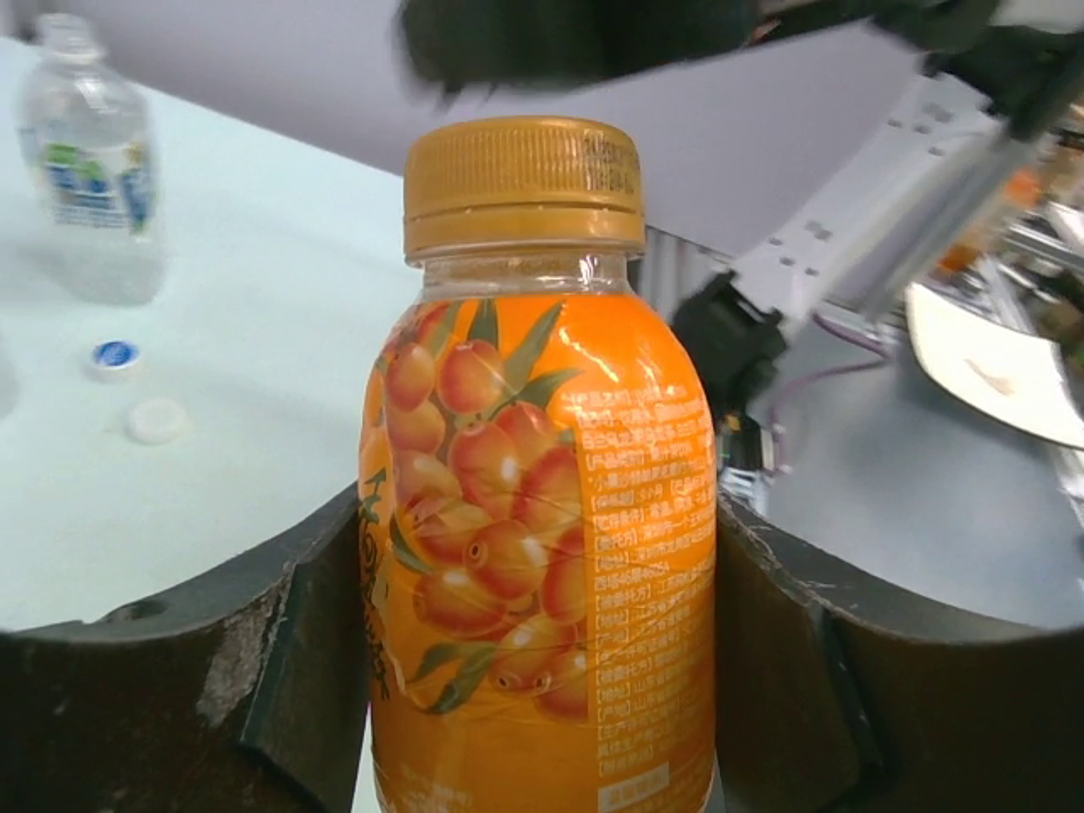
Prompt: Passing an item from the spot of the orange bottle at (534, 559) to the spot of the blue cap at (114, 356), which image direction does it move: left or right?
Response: left

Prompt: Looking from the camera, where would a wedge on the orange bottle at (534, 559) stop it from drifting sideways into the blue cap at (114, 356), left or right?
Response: left

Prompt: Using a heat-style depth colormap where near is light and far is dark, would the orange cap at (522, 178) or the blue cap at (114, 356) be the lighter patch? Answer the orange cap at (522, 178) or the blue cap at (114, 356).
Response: the orange cap

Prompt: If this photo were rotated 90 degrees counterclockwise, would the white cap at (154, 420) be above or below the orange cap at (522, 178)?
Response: below

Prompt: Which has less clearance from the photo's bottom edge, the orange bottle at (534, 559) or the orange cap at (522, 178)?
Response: the orange bottle

